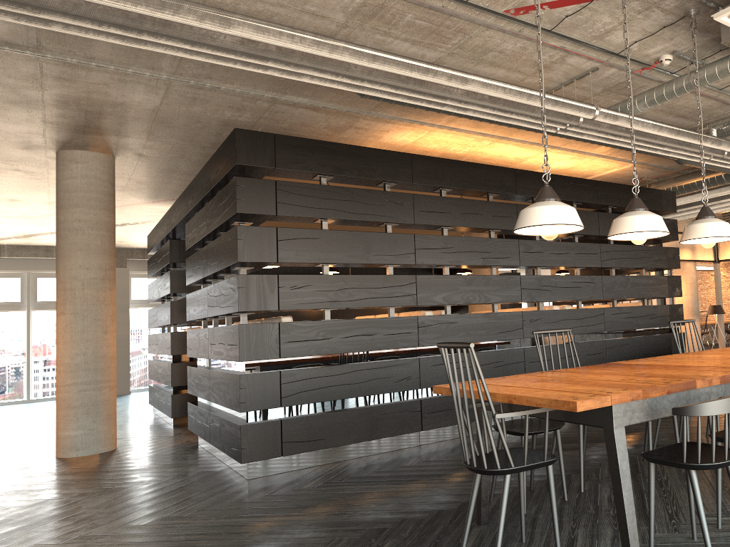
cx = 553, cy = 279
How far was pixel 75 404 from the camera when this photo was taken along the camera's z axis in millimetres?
5907

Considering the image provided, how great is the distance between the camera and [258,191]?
4.74m

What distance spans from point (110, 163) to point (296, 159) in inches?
116

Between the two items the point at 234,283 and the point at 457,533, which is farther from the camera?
the point at 234,283

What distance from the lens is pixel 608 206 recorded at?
7.39 metres

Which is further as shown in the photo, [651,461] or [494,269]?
[494,269]

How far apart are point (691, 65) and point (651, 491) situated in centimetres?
351

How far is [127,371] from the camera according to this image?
12470 mm

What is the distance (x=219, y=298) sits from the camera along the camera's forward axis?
510 centimetres

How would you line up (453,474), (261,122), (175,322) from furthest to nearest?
1. (175,322)
2. (261,122)
3. (453,474)

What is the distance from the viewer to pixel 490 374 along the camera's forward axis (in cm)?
598

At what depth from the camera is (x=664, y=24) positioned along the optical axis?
4.11 m

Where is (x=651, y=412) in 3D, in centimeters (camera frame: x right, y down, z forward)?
(44, 59, 261)

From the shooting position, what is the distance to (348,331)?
5100 millimetres

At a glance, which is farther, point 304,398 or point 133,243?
point 133,243

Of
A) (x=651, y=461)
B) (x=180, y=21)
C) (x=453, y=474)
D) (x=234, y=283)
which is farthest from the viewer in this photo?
(x=234, y=283)

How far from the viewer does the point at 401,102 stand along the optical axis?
4460 millimetres

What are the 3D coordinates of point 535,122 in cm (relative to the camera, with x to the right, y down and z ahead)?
(-15, -129, 485)

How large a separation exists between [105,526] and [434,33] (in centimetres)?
374

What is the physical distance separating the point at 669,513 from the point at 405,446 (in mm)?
2918

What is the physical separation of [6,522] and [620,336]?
5641mm

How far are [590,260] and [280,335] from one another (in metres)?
3.53

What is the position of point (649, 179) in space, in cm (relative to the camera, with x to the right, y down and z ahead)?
(142, -148, 876)
